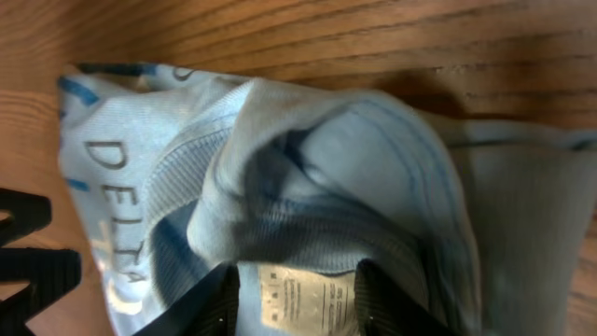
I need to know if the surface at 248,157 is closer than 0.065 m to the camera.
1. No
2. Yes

1.

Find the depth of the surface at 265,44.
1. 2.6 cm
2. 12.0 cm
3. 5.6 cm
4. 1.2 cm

2.

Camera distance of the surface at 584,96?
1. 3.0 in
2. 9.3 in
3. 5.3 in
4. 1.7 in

1.

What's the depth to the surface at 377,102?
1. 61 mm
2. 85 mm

2.

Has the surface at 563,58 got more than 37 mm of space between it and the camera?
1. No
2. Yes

2.

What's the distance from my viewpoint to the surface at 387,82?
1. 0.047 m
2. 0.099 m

2.

